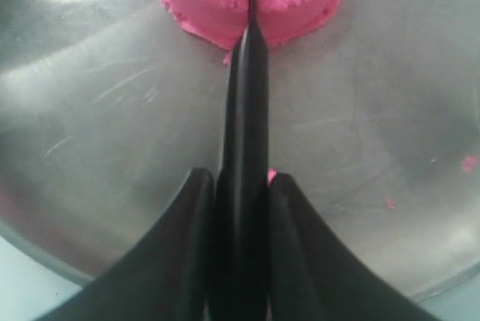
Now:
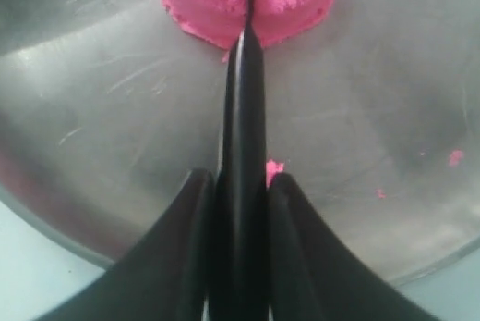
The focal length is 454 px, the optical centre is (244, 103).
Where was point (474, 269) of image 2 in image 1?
out of view
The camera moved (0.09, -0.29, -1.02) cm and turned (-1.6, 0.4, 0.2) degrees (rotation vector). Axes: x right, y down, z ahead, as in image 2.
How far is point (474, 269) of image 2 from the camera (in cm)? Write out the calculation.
In image 1: out of view, so can't triangulate
Depth ≈ 17.1 cm
